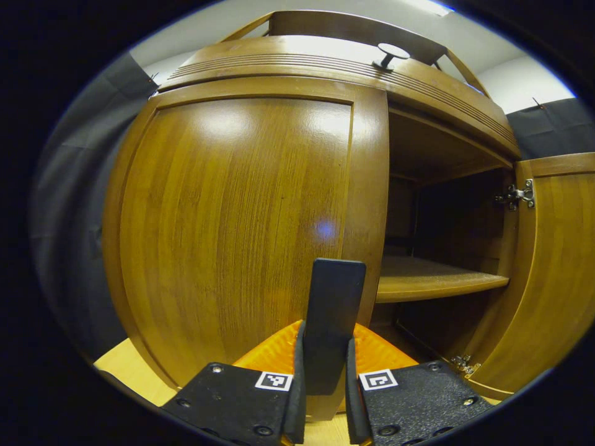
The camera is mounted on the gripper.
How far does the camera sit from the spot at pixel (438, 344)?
roughly 28.1 cm
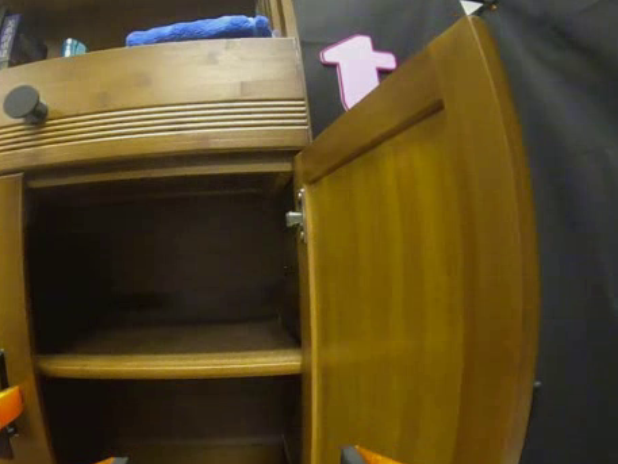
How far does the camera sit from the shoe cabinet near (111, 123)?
roughly 40.2 cm
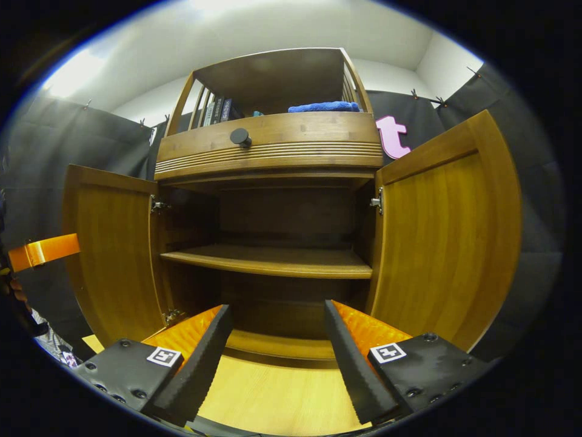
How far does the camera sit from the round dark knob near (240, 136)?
roughly 36.2 cm
